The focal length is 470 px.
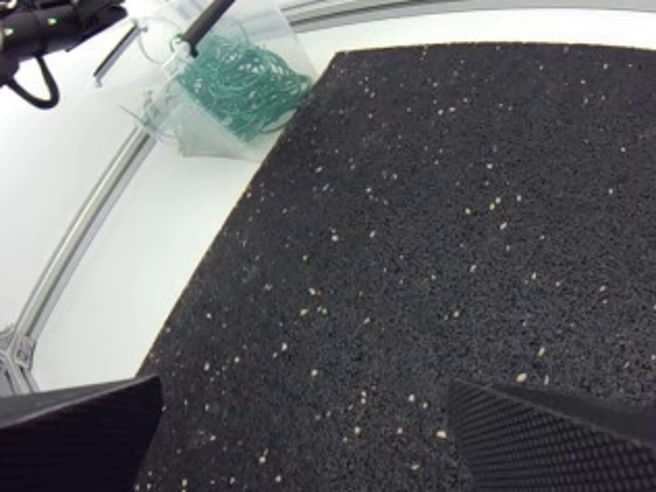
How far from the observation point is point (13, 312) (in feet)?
2.20

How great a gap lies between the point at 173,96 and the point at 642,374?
1.552 ft

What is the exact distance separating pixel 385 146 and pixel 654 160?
238mm

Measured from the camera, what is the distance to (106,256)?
2.159 feet

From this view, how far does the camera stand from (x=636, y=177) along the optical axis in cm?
27.5

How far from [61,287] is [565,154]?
29.06 inches

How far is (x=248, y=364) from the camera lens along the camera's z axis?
37.8 centimetres

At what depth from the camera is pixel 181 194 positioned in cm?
61.9

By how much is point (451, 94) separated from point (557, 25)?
0.15 m

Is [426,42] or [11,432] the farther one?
[426,42]

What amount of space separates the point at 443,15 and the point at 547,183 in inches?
12.28

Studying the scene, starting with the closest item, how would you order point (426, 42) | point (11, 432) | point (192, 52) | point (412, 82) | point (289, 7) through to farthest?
point (11, 432)
point (192, 52)
point (412, 82)
point (426, 42)
point (289, 7)

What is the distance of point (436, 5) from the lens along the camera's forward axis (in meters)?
0.52

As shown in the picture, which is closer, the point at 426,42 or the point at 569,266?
the point at 569,266

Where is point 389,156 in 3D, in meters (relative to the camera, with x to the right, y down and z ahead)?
(0.055, -0.080, 0.416)

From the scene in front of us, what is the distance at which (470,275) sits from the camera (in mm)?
313

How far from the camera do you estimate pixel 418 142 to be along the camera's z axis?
406 mm

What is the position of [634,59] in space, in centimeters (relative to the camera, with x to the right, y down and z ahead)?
(26.3, -16.2, 32.0)

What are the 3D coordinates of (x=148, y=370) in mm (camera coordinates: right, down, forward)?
(-182, 126, 444)

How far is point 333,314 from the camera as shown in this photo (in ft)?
1.18

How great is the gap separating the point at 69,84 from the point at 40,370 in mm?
470

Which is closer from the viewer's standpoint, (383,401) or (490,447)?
(490,447)

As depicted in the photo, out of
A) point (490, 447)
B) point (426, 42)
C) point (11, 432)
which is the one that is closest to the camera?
point (11, 432)
